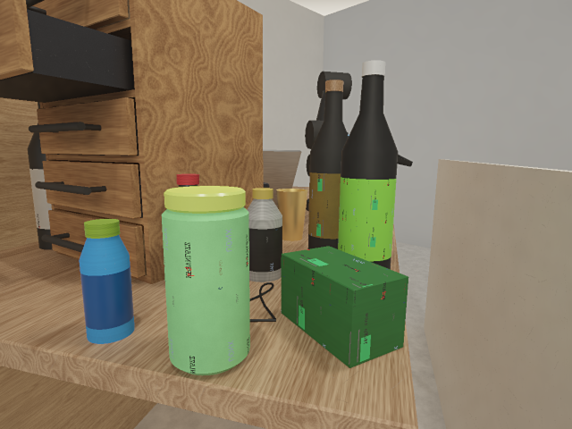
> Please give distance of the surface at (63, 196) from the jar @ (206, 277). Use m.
Approximately 0.42 metres.
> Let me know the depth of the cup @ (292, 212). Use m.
Approximately 0.71 metres.
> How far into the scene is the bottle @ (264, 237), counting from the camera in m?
Approximately 0.48 metres.
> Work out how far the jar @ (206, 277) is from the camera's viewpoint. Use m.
Approximately 0.27 metres.
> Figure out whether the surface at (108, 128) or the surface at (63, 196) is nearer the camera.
The surface at (108, 128).
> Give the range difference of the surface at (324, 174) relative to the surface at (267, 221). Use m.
Approximately 0.09 metres.
